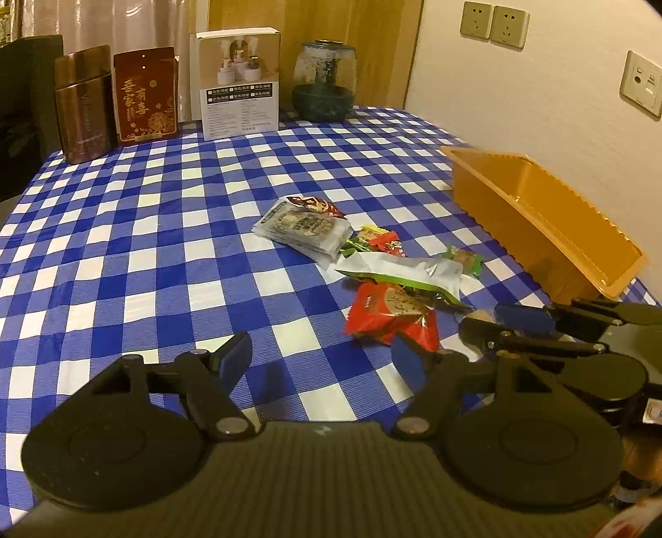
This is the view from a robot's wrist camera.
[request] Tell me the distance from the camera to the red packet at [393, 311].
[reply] 194 mm
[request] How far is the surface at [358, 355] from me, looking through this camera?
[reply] 202 mm
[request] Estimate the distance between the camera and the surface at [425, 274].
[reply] 237 mm
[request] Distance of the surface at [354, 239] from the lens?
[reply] 279 mm
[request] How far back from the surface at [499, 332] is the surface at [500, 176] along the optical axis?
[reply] 228 mm
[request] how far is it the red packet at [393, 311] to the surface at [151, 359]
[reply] 164 mm
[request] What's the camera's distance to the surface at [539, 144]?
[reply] 441 mm
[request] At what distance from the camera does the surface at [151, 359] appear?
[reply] 176 mm
